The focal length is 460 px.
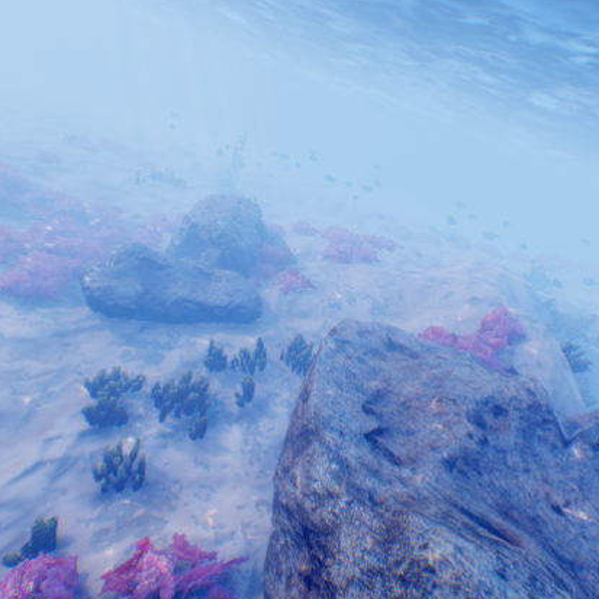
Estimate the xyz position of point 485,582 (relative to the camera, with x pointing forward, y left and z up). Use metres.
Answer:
(4.27, -1.64, -2.41)

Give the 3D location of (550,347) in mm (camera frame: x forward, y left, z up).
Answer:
(11980, -6686, -1223)

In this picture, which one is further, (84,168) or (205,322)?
(84,168)

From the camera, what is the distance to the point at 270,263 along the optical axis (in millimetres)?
18464

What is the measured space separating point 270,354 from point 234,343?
1109mm

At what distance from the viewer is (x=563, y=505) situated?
601 cm

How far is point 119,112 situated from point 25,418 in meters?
57.7

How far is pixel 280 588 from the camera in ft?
19.4

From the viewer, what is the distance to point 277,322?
15033 mm

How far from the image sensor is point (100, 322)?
13600mm

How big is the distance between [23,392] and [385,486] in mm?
8204

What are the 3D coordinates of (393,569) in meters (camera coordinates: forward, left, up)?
(4.87, -0.95, -2.58)

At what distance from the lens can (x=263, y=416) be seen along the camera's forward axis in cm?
1156

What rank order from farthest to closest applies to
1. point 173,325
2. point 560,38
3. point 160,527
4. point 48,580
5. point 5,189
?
point 5,189, point 560,38, point 173,325, point 160,527, point 48,580

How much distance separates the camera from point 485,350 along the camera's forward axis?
1108 centimetres

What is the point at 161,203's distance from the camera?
1100 inches

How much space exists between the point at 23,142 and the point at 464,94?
3117 cm

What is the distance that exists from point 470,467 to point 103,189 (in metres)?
25.7

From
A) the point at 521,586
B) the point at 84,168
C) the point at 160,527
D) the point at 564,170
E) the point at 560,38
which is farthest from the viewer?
the point at 564,170

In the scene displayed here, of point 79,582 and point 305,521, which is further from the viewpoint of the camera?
point 79,582

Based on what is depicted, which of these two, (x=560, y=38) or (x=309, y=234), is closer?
(x=560, y=38)

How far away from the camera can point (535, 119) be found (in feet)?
112

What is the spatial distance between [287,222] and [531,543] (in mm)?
26451
